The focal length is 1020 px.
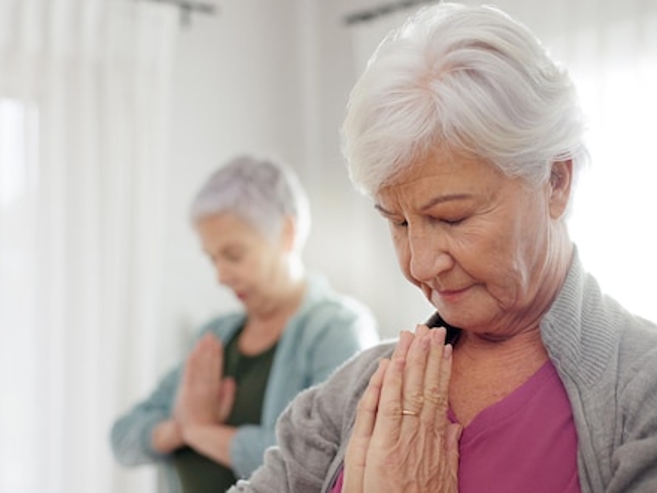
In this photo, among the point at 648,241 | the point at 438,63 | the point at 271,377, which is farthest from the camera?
the point at 648,241

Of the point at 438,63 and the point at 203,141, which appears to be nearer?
the point at 438,63

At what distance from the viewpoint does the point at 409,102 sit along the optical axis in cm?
114

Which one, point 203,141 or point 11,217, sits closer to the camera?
point 11,217

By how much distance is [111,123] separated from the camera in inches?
122

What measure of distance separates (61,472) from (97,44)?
129cm

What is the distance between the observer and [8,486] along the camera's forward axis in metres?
2.89

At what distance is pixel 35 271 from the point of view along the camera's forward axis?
9.67 ft

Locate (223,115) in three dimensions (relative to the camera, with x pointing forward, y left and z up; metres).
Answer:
(3.64, 0.38, 0.47)

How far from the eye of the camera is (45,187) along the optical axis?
2.96m

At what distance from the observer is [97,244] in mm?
3075

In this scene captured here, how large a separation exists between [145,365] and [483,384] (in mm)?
2069

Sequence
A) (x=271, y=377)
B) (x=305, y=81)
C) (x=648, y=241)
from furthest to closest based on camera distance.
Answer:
(x=305, y=81), (x=648, y=241), (x=271, y=377)

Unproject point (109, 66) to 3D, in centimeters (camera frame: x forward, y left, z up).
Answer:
(311, 67, 55)

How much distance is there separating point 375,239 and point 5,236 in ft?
3.96

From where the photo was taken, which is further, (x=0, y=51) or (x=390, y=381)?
(x=0, y=51)

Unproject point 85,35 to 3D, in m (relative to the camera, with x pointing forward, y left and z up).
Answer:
(3.06, 0.73, 0.64)

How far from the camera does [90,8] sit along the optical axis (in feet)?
10.1

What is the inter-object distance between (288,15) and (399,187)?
286 cm

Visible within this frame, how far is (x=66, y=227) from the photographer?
3025 millimetres

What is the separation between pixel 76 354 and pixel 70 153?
0.60 metres

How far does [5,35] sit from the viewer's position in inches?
114

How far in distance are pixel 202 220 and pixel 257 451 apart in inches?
23.6
